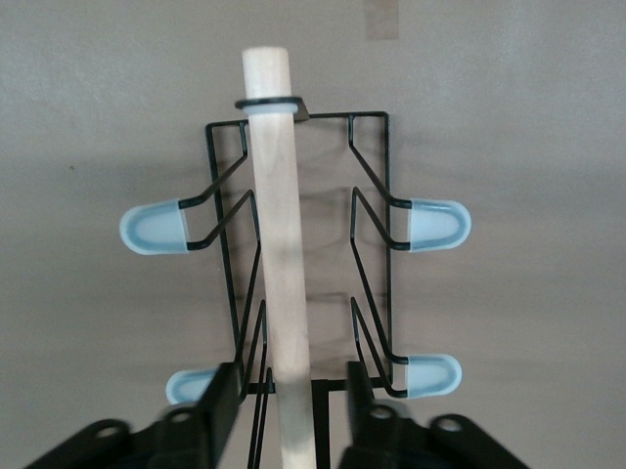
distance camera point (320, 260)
about 12.0 inches
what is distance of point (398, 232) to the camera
about 11.8 inches
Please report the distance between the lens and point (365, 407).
about 4.7 inches
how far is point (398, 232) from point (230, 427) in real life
about 7.7 inches
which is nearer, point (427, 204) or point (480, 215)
point (427, 204)
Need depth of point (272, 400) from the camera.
about 13.5 inches
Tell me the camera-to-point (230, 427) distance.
about 5.9 inches
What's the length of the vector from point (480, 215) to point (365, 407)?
about 8.6 inches
